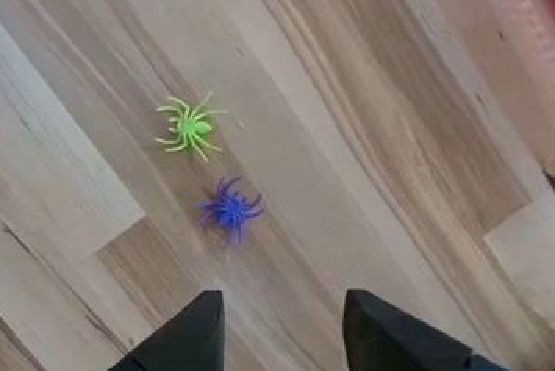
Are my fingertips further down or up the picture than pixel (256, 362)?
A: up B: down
A
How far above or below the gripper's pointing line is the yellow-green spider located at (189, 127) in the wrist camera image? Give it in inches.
up 0.5 in
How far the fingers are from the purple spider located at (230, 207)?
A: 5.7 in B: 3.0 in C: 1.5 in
A
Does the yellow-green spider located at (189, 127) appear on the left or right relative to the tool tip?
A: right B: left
B
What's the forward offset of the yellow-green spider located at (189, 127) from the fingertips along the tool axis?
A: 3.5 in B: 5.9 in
B
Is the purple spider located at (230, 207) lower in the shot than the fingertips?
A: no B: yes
A
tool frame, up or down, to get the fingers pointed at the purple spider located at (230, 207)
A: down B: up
A
